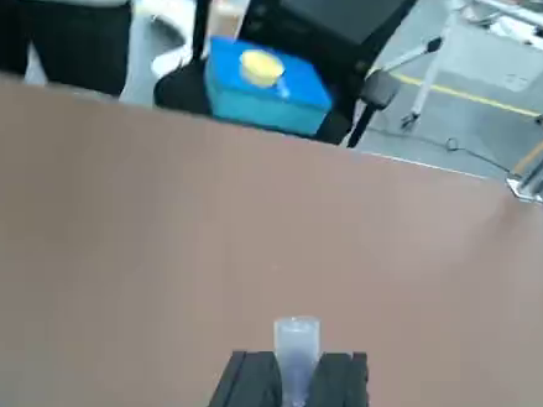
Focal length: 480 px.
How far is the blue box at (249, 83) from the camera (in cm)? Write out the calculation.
Real size ≈ 35.3 cm
Endpoints: (204, 73), (331, 101)
Size in the image = sqrt((331 - 204)^2 + (101 - 73)^2) = 130 px
Distance from the camera = focal length * real size / size in the image = 480 * 35.3 / 130 = 130.3 cm
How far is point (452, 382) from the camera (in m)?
0.572
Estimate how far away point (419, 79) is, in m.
3.103
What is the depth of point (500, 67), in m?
2.624
